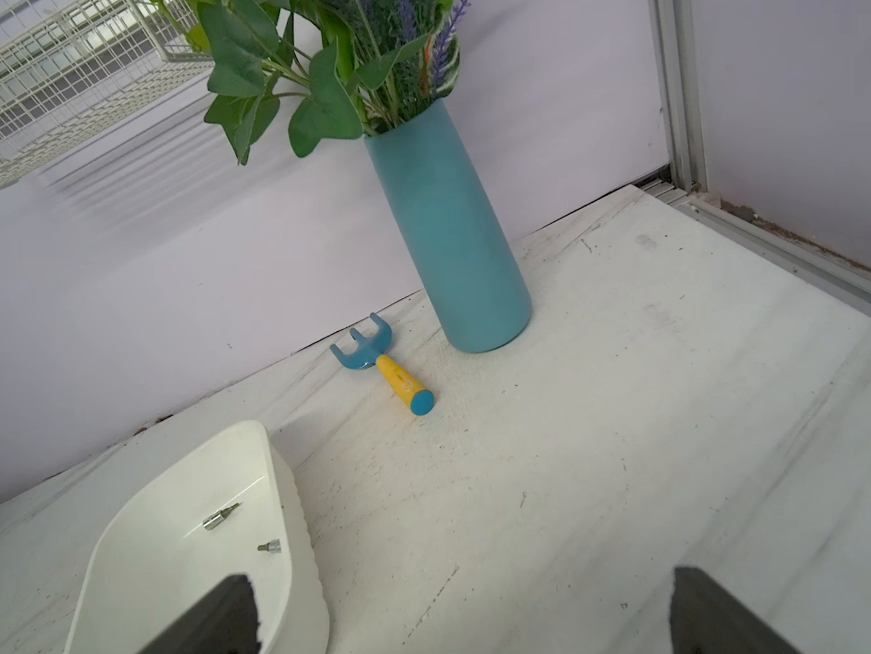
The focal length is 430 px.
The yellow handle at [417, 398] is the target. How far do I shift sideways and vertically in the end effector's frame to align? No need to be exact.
Left 4 centimetres, down 13 centimetres
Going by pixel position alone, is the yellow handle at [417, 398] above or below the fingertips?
Above
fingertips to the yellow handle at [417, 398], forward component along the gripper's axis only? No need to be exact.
28 centimetres
